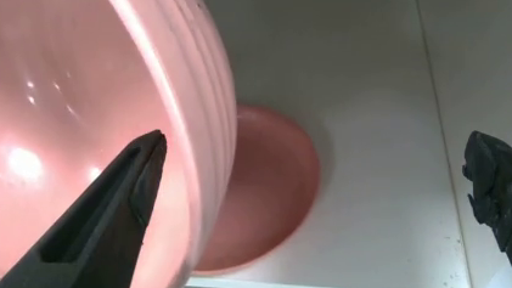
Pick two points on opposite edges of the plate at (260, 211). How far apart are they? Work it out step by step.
Actual size ≈ 12.2 cm
Endpoints: (247, 264), (286, 116)
Size in pixels = √((286 - 247)² + (264 - 116)²) = 153 px
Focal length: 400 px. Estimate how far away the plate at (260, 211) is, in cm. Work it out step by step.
Depth = focal length · actual size / size in pixels = 400 · 12.2 / 153 = 31.9 cm
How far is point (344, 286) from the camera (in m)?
0.266
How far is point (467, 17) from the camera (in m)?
0.288
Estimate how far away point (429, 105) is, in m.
0.347
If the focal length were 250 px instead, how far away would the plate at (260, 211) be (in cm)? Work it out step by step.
Depth = focal length · actual size / size in pixels = 250 · 12.2 / 153 = 19.9 cm
